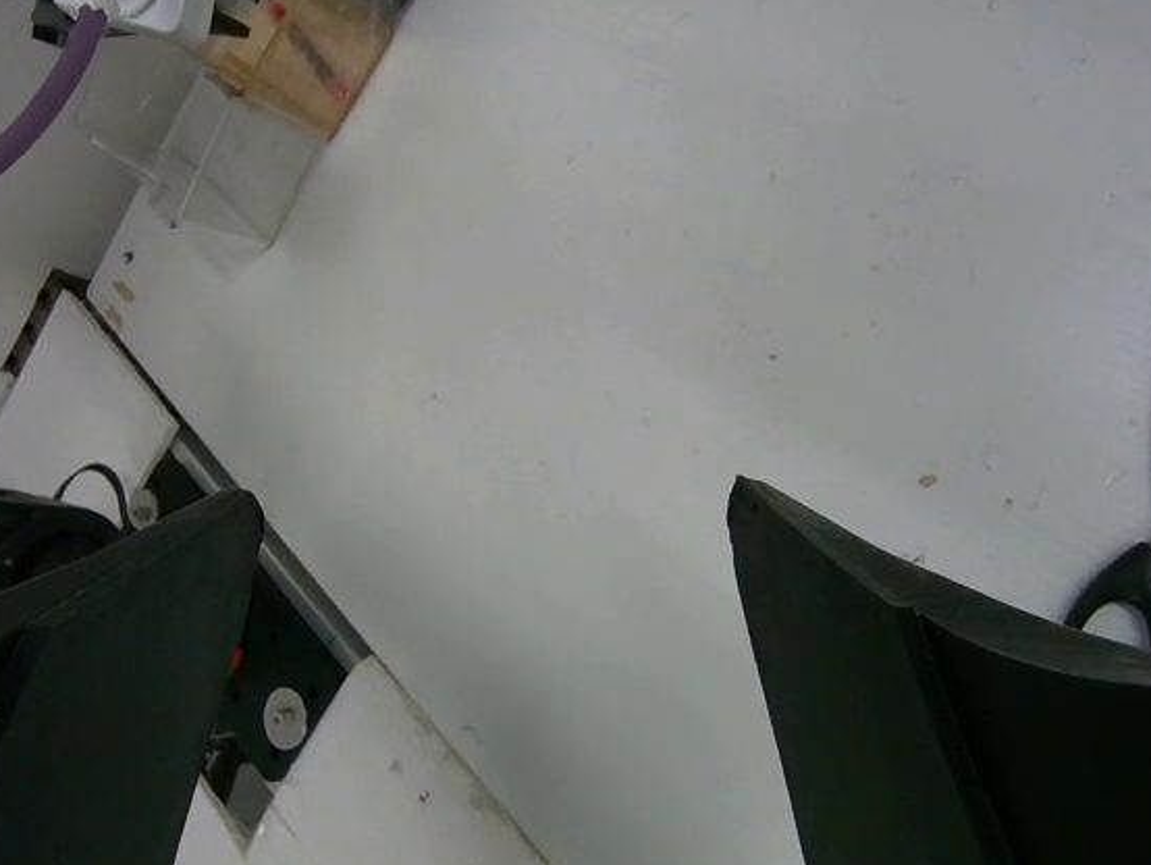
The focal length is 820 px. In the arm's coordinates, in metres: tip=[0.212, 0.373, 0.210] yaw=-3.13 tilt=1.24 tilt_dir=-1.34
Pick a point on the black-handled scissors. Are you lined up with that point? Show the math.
Black-handled scissors: at (1145, 558)
Spot straight below the gripper: (783, 571)
Offset right in the image ≈ 0.106 m
Offset up in the image ≈ -0.003 m
Image right, in the arm's axes = (cos(yaw), sin(yaw)) = (cos(-3.13), sin(-3.13)) = (-1.000, -0.012)
Image up, in the arm's axes = (-sin(yaw), cos(yaw)) = (0.012, -1.000)
Move = offset right * image right + offset up * image up = 0.106 * (-1.000, -0.012) + (-0.003) * (0.012, -1.000) = (-0.106, 0.002) m
Goal = tip + move = (0.212, 0.373) + (-0.106, 0.002) = (0.106, 0.375) m
Distance to move = sqrt((-0.106)^2 + 0.002^2) = 0.106 m
Lined up (within 0.02 m)? 0.106 >= 0.02, so no
